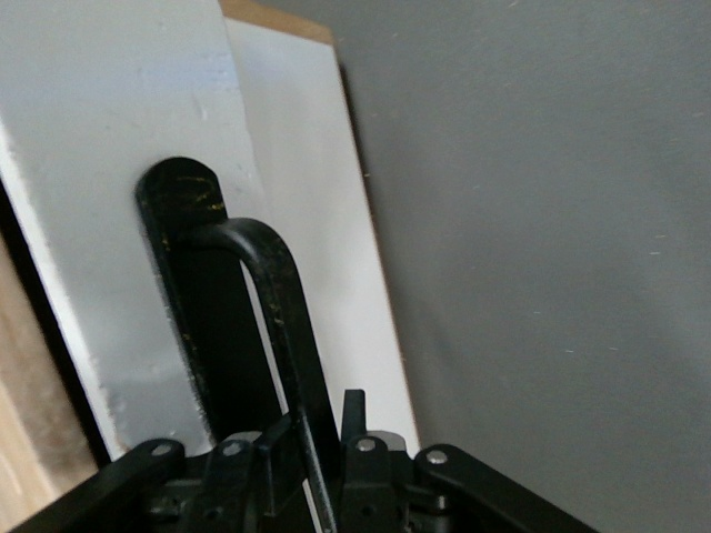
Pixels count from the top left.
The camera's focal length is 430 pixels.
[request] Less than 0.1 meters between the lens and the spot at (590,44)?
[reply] nope
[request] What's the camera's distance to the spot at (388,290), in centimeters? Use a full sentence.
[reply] The spot at (388,290) lies at roughly 29.0 centimeters from the camera.
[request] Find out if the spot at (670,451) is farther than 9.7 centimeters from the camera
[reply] yep
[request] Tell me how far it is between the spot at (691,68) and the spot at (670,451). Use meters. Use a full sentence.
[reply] The estimated distance from the spot at (670,451) to the spot at (691,68) is 0.198 meters.
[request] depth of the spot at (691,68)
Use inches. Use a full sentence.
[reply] The spot at (691,68) has a depth from the camera of 7.3 inches.
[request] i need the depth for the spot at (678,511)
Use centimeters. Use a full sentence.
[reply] The estimated depth of the spot at (678,511) from the camera is 24.7 centimeters.
